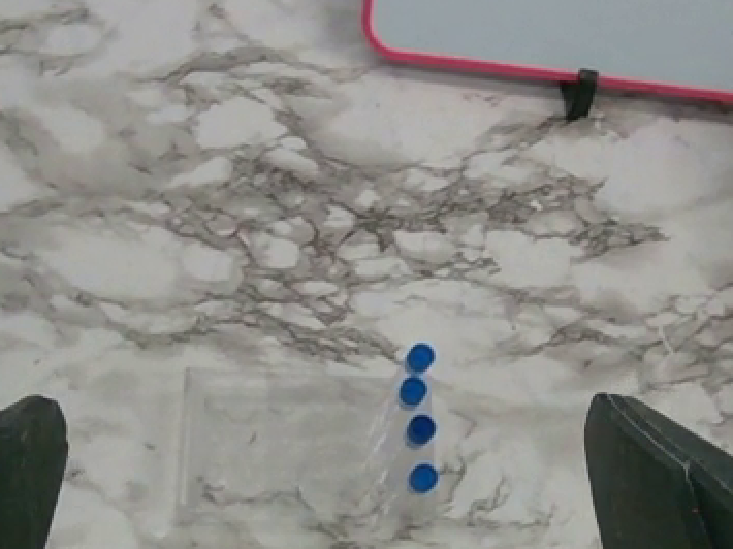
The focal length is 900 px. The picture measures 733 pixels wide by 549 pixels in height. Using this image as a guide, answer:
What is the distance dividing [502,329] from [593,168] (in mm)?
142

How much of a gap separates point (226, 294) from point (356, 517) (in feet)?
0.494

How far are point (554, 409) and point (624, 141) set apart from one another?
0.210m

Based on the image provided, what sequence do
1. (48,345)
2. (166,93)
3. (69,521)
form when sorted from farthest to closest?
(166,93) → (48,345) → (69,521)

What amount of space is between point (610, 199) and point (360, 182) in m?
0.169

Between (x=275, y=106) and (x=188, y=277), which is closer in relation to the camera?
(x=188, y=277)

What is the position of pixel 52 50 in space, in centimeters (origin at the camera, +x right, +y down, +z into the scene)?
(-20.6, -14.6, 59.0)

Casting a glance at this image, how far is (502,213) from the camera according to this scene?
0.584 meters

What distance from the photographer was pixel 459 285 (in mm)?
555

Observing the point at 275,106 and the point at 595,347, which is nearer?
the point at 595,347

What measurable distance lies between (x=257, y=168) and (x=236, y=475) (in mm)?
198

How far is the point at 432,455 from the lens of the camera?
0.504 metres

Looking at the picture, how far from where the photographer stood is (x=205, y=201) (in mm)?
557

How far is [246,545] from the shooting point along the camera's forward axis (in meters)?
0.468

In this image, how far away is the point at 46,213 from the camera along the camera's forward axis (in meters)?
0.537

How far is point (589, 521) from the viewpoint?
0.500 m

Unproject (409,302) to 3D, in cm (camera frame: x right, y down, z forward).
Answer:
(2.6, 1.7, 54.5)

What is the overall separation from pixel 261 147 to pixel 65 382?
0.634 feet

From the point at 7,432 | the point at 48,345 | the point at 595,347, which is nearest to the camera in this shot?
the point at 7,432

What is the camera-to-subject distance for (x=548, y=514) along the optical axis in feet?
1.637

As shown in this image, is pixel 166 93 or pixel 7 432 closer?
pixel 7 432

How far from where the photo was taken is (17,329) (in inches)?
19.71

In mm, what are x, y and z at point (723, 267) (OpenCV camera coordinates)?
(236, -5, 589)
